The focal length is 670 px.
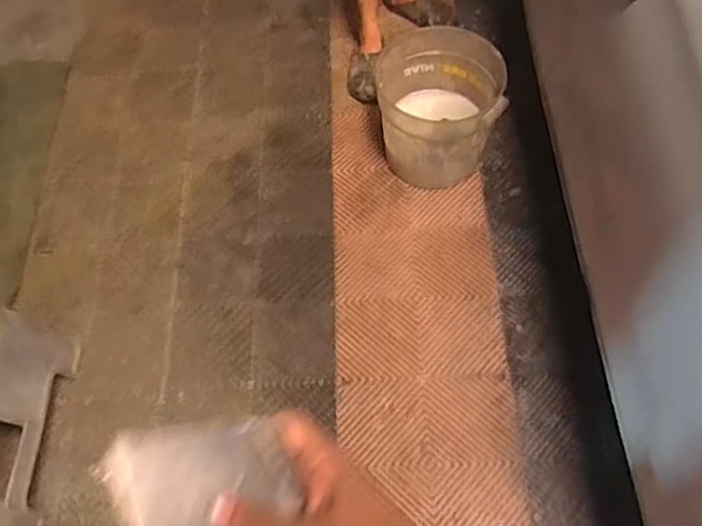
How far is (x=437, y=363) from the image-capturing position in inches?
62.15

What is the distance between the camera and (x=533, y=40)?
1.657 m

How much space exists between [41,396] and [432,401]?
0.859m

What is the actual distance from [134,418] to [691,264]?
120.7cm

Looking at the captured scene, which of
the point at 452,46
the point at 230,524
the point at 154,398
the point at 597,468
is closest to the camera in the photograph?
the point at 230,524

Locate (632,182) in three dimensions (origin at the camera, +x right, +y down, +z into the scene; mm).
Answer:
(459, -131, 1085)

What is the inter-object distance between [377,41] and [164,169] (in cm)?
70.2

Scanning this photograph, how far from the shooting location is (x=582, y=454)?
1433mm

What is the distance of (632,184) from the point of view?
3.556 ft

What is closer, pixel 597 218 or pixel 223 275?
pixel 597 218

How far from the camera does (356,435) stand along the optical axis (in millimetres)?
1497

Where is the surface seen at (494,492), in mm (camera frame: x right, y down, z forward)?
(316, 504, 1462)

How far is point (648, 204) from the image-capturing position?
3.362 feet

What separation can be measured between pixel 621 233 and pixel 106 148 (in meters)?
1.435

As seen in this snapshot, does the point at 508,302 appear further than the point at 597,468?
Yes

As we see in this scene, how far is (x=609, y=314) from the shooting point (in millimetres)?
1198

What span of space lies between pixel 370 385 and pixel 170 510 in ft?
3.929

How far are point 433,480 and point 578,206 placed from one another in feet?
2.160

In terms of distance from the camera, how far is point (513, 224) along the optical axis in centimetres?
171.0

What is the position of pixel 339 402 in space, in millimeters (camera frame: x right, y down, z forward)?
(-27, 322, 1538)

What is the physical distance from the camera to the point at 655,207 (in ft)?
3.278

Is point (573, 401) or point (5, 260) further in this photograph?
point (5, 260)

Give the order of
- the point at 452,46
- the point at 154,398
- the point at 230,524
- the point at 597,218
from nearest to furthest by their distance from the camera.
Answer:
1. the point at 230,524
2. the point at 597,218
3. the point at 154,398
4. the point at 452,46
